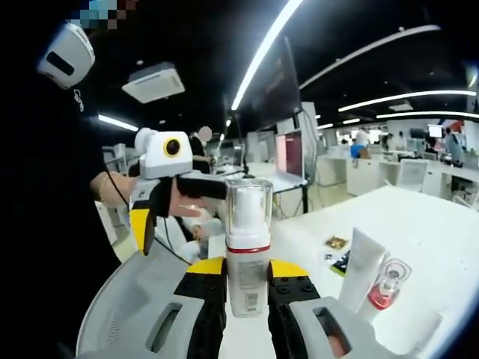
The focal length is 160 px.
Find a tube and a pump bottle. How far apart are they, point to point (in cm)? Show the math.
Tube: pixel (361, 273), depth ≈ 14.0 cm
Pump bottle: pixel (248, 255), depth ≈ 9.2 cm
Gap across the image ≈ 15.7 cm
Depth gap = 14.0 − 9.2 = 4.8 cm
Total distance = √(gap across the image² + depth gap²) = √(15.7² + 4.8²) = 16.4 cm
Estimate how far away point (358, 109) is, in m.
4.425
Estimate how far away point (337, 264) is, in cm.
32.0
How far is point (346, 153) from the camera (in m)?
2.753
